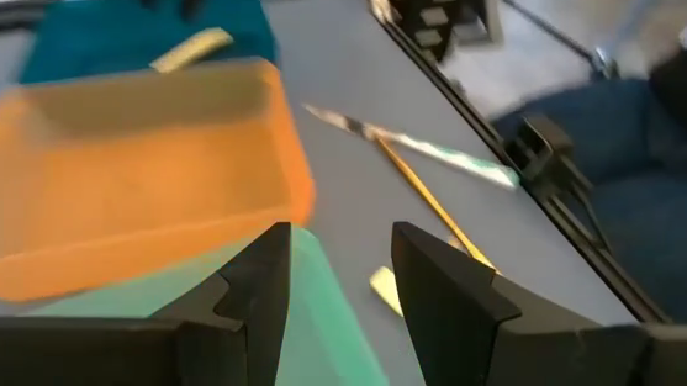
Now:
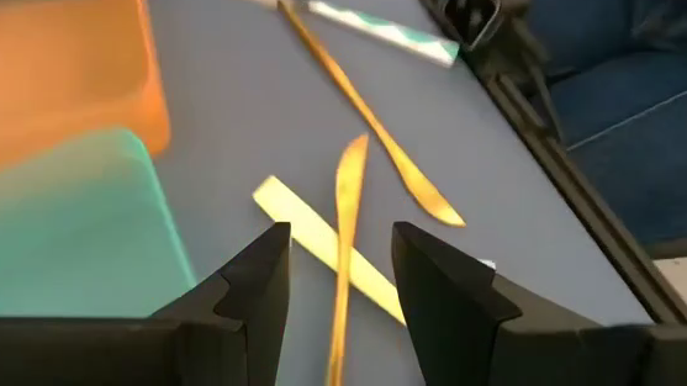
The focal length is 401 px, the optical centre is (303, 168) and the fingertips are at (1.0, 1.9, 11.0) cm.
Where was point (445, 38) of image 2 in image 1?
[504, 166]
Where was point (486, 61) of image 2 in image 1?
[541, 186]
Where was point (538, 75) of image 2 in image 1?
[585, 199]
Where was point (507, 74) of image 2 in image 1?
[559, 197]
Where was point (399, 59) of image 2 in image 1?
[472, 183]
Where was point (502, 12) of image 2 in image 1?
[552, 151]
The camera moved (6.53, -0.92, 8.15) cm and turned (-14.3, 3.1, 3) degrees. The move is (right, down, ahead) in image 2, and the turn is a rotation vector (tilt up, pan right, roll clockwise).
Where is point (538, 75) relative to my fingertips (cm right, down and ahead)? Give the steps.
Match in image 1: (585, 199)
Lens distortion: small, but the point shifts too little to triangulate reliably
Estimated depth ≈ 25.8 cm
Right of the camera ≈ 15.3 cm
Down from the camera ≈ -6.0 cm
From the fingertips = (right, down, depth) - fingertips = (15.3, -6.0, 25.8) - (1.0, 1.9, 11.0) = (14.3, -7.9, 14.8) cm
Would closing now pinch that exact spot? no
